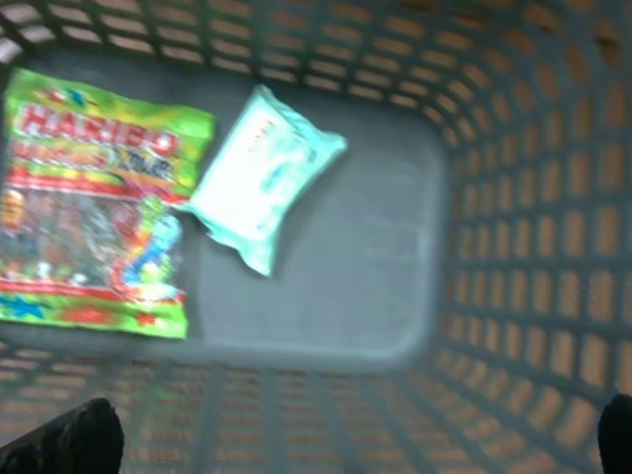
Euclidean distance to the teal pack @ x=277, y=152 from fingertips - 0.296 metres
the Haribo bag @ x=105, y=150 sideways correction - left 0.185 metres
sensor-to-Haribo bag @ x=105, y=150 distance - 0.333 metres
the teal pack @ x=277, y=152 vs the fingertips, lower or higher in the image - higher
